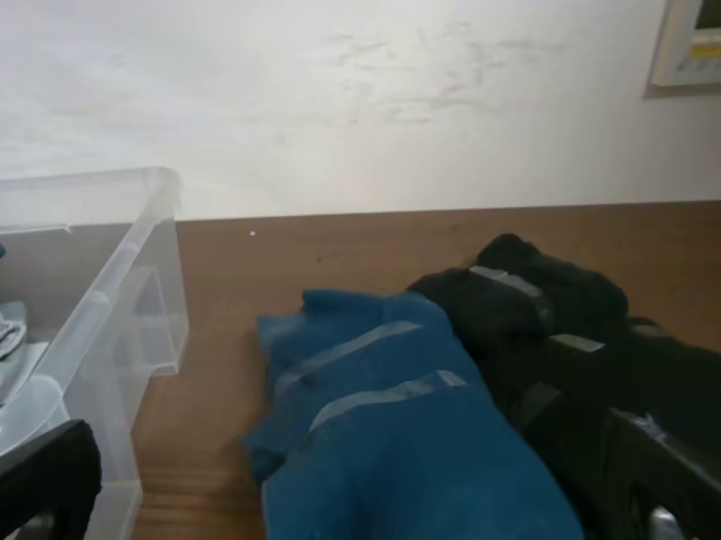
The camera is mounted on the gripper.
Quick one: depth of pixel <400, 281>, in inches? 19.0
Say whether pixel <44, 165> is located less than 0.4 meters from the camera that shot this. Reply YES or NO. NO
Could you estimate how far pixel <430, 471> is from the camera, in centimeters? 19.5
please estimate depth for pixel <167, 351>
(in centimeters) 36.1
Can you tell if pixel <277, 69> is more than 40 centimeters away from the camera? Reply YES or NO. YES
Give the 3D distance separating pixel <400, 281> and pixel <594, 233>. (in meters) 0.244
